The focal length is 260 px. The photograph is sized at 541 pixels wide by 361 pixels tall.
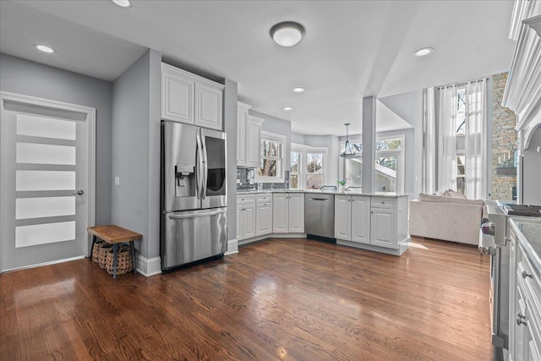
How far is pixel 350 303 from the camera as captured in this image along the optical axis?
90.0 inches

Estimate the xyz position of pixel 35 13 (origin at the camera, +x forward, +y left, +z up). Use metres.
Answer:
(2.28, 2.09, 1.49)

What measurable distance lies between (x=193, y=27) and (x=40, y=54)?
2.00 m

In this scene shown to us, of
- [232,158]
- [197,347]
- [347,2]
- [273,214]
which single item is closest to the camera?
[197,347]

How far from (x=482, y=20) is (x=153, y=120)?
3.38m

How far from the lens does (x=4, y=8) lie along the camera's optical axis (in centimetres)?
222

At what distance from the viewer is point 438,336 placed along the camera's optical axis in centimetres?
181

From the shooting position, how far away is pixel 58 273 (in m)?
2.98

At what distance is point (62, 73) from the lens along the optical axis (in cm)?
338

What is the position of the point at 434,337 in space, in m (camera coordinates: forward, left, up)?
(1.79, -1.14, -1.10)

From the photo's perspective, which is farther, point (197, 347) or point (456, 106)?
point (456, 106)

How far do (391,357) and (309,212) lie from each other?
3249mm

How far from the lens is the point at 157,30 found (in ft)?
8.36

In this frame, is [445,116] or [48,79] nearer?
[48,79]

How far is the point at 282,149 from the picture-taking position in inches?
251

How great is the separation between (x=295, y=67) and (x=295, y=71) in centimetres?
14

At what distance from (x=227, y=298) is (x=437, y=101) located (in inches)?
346

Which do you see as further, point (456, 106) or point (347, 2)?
point (456, 106)

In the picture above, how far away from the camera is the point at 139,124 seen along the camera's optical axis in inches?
122

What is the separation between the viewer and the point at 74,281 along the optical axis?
9.08 feet

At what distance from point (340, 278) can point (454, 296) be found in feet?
3.49

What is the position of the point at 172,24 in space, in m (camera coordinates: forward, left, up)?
(2.43, 0.94, 1.48)

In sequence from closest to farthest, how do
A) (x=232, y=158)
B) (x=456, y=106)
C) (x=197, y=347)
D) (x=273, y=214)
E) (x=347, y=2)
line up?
(x=197, y=347), (x=347, y=2), (x=232, y=158), (x=273, y=214), (x=456, y=106)
